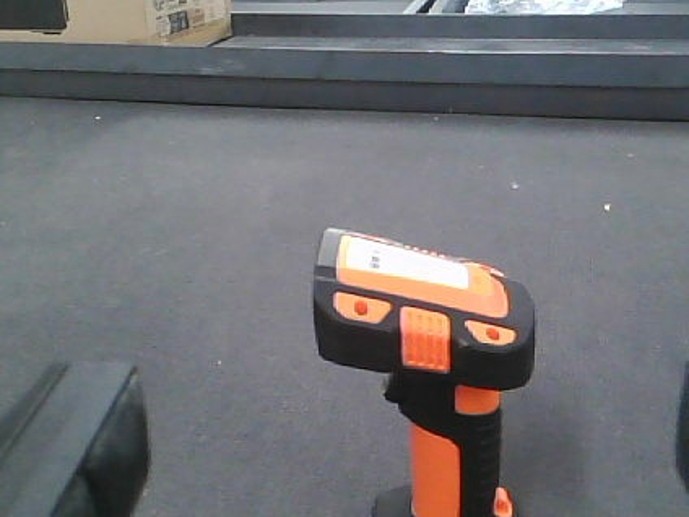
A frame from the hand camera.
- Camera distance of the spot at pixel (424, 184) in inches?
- roughly 31.8 in
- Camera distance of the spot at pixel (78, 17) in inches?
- roughly 42.1 in
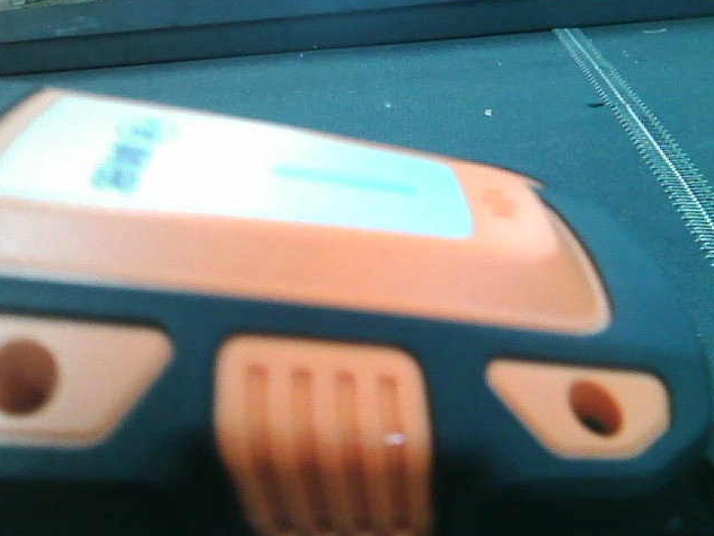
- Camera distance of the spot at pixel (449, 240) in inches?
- roughly 2.6 in
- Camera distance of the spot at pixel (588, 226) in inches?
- roughly 2.9 in
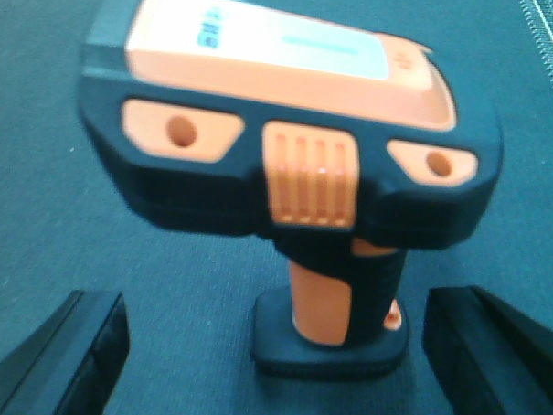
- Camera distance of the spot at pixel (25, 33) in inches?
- roughly 19.0 in
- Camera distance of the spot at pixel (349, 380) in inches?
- roughly 9.1 in
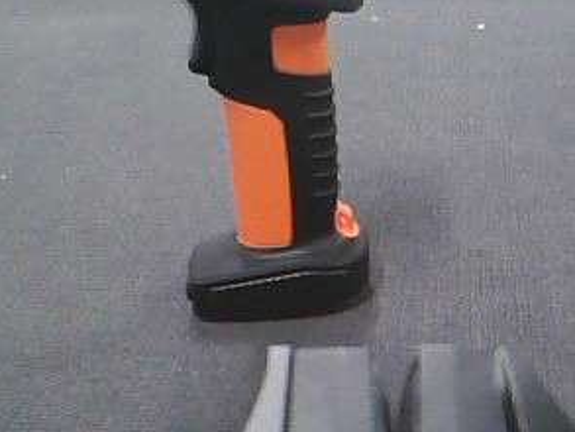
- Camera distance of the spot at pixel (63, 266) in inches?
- roughly 18.7 in
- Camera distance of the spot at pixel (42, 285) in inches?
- roughly 18.1 in
